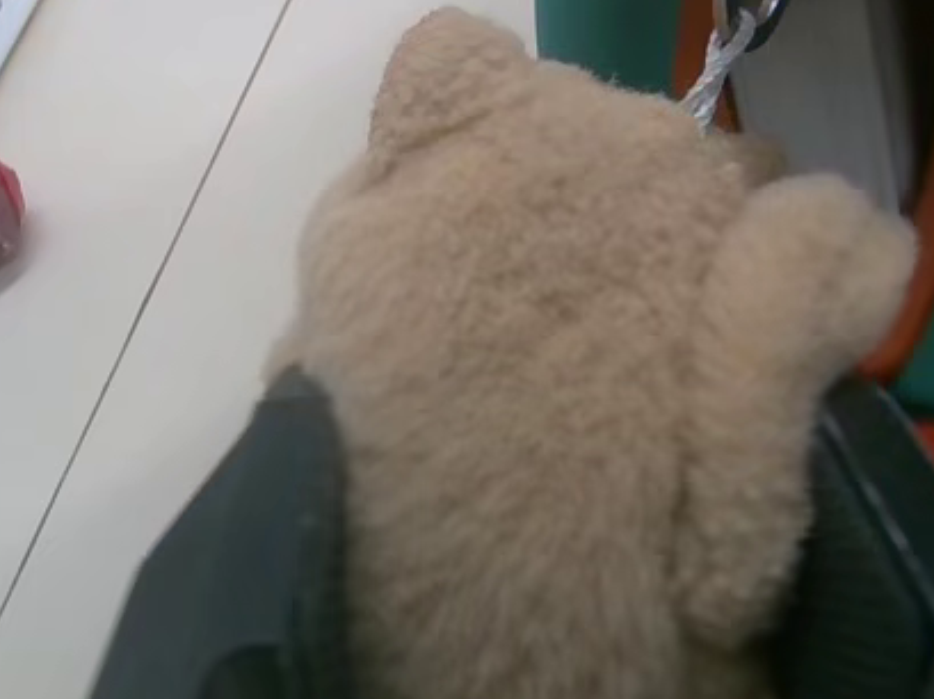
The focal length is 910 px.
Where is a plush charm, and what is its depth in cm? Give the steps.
Pixel: (553, 503)
Edge pixels: (333, 408), (808, 524)
Size in the image = √((808 - 333)² + (524 - 408)²) = 489 px
True size ≈ 3.8 cm
Distance = focal length × true size / size in the image = 910 × 3.8 / 489 = 7.1 cm
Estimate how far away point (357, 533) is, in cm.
7.1
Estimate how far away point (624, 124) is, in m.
0.084
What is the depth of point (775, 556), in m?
0.066
